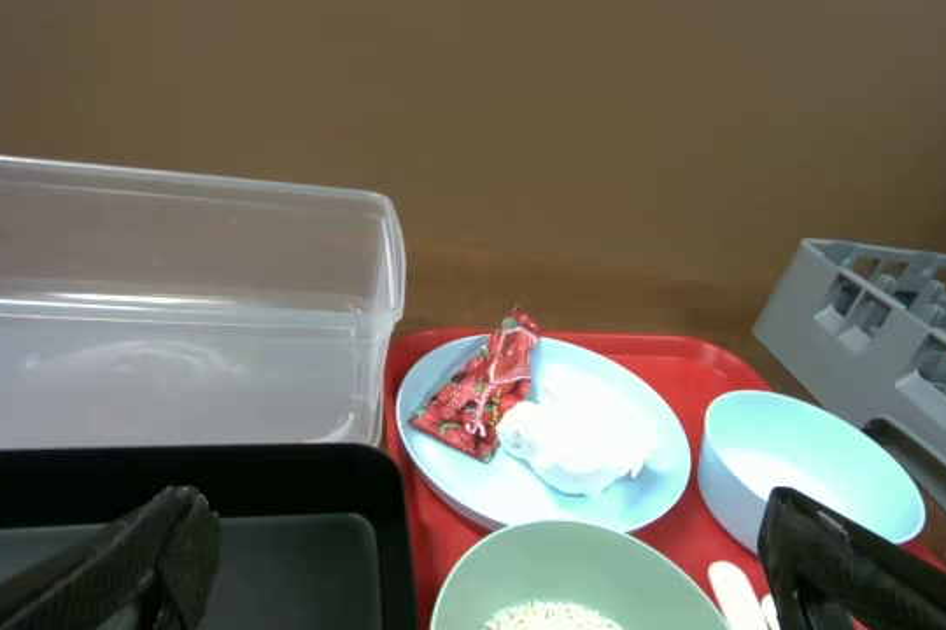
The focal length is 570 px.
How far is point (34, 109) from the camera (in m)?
0.493
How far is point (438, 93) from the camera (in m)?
0.536
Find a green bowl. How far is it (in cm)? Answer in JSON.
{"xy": [556, 560], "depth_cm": 25.4}
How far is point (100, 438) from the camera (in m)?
0.303
